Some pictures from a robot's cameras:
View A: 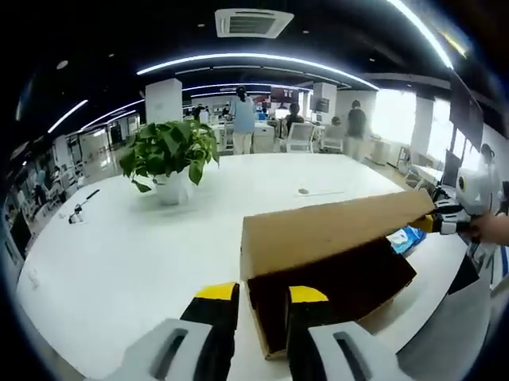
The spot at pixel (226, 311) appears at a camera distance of 0.07 metres.
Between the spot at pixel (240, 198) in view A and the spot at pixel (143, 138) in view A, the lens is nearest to the spot at pixel (143, 138) in view A.
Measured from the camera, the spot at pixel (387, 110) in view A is 3.25 metres away.
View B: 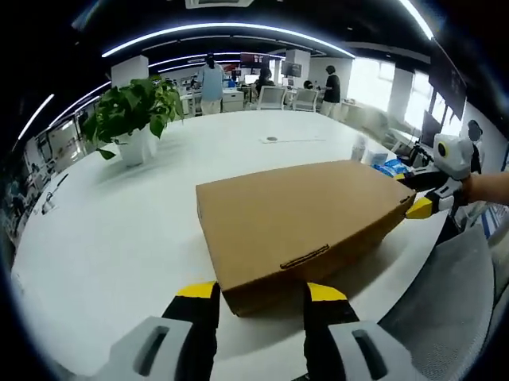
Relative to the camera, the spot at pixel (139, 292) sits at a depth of 0.17 metres.
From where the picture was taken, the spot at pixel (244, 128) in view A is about 2.55 metres away.
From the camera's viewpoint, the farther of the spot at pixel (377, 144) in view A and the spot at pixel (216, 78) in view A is the spot at pixel (216, 78) in view A.
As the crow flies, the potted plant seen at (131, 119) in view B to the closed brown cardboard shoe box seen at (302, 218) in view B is 0.50 metres.
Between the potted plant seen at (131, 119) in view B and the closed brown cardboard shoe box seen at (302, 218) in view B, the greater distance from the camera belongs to the potted plant.
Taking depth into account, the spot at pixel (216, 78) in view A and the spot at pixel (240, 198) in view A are 6.13 metres apart.
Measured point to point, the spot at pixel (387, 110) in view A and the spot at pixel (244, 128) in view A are 4.30 metres apart.
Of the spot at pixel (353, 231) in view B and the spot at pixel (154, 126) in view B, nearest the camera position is the spot at pixel (353, 231) in view B.
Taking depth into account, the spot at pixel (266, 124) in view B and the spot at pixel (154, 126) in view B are 0.54 metres apart.
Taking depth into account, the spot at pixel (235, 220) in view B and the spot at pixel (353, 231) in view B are 0.10 metres apart.
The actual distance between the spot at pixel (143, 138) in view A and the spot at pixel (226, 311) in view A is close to 0.53 metres.
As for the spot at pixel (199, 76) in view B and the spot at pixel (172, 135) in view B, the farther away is the spot at pixel (199, 76) in view B.
